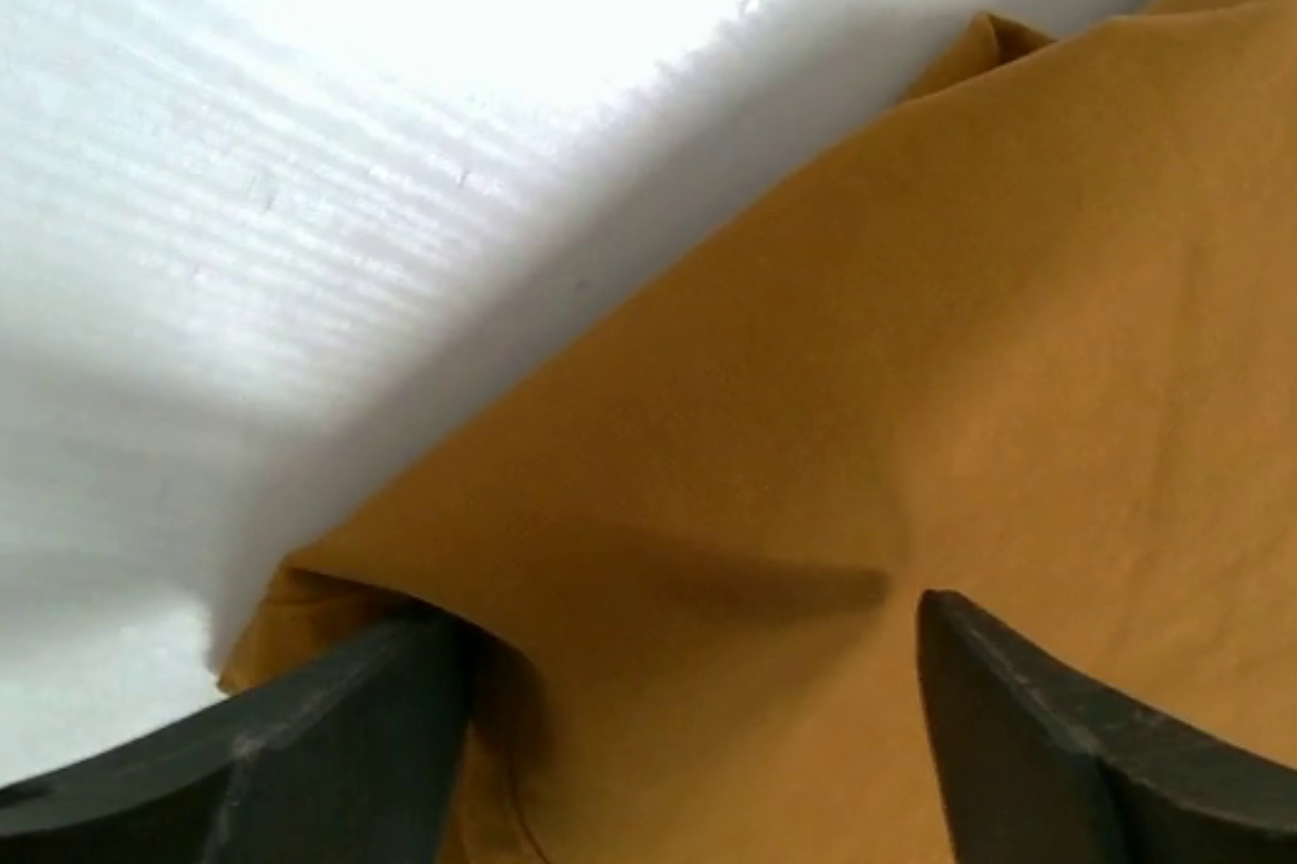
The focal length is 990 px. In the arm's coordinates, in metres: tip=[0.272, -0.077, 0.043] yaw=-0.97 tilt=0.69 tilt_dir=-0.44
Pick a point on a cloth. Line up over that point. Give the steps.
Cloth: at (928, 386)
Where the gripper would land: (693, 607)
Gap right in the picture ≈ 0.029 m
Gap up in the picture ≈ 0.035 m
Picture right, in the arm's axes = (cos(yaw), sin(yaw)) = (cos(-0.97), sin(-0.97)) = (0.565, -0.825)
Picture up, in the arm's axes = (-sin(yaw), cos(yaw)) = (0.825, 0.565)
Move = gap right × picture right + gap up × picture up = 0.029 × (0.565, -0.825) + 0.035 × (0.825, 0.565) = (0.045, -0.004) m
Target = tip + move = (0.272, -0.077) + (0.045, -0.004) = (0.317, -0.081) m
Length of the move = √(0.045² + (-0.004)²) = 0.045 m
Lined up to begin with (within 0.02 m)? 0.045 ≥ 0.02, so no
